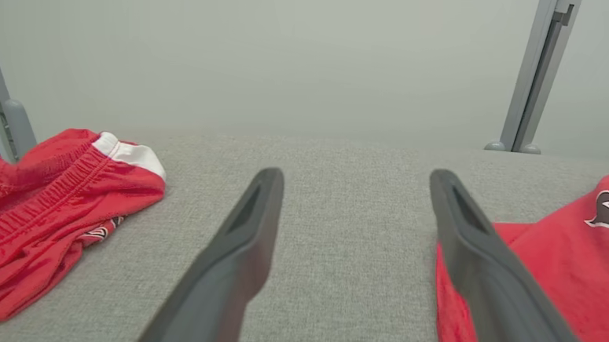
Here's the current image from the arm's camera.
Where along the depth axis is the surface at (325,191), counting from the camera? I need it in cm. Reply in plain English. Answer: Maybe 33.6 cm.
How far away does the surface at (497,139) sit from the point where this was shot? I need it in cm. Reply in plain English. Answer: 69.9 cm or so.
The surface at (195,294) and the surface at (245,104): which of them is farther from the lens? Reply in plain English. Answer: I'd go with the surface at (245,104).
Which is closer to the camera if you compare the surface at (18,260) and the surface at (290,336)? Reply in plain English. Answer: the surface at (290,336)
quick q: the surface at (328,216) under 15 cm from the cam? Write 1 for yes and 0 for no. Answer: 0
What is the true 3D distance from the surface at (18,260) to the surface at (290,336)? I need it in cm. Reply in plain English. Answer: Roughly 17.4 cm.
